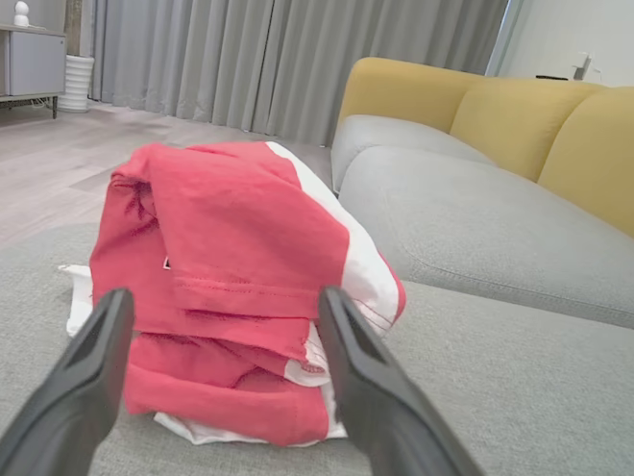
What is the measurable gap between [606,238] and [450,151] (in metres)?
0.957

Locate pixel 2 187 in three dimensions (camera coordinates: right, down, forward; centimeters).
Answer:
(-108.1, -18.4, 146.1)

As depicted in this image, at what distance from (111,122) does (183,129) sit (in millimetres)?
514

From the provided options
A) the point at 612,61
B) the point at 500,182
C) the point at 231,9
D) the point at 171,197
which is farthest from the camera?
the point at 231,9

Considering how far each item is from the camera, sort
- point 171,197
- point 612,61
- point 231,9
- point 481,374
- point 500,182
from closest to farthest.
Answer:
point 171,197 → point 481,374 → point 500,182 → point 612,61 → point 231,9

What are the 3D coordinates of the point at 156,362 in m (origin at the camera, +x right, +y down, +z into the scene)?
(-0.085, 0.066, 0.236)

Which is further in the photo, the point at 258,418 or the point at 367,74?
the point at 367,74

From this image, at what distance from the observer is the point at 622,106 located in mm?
1407

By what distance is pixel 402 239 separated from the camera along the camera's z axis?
30.67 inches

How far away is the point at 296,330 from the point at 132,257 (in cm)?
10.4

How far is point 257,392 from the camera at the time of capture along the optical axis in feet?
0.794

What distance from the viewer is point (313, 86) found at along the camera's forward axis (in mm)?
3627

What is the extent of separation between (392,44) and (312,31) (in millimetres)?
571

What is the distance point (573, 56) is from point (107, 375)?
2.727 meters

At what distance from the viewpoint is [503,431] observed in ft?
0.949

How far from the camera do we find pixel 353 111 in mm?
2934

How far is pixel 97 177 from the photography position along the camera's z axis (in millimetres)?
1798

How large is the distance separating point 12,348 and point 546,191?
1386 millimetres

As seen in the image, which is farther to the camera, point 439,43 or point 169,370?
point 439,43

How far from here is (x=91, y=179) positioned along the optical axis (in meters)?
1.757

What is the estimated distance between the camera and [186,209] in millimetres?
248

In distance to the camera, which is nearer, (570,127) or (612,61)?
(570,127)

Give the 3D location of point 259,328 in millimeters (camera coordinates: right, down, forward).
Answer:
(-30, 48, 245)
